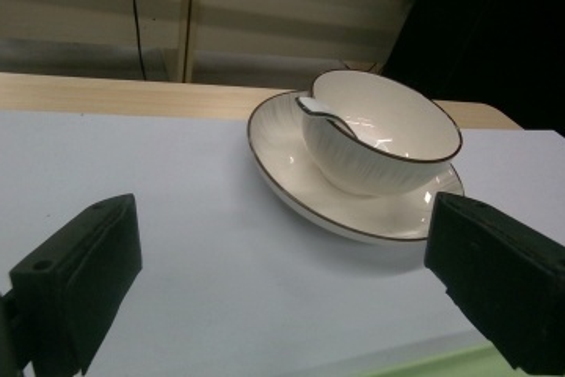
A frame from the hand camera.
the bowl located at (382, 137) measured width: 11.3 centimeters.
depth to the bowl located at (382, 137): 28.6 centimeters.
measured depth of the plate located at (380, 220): 26.0 centimeters.
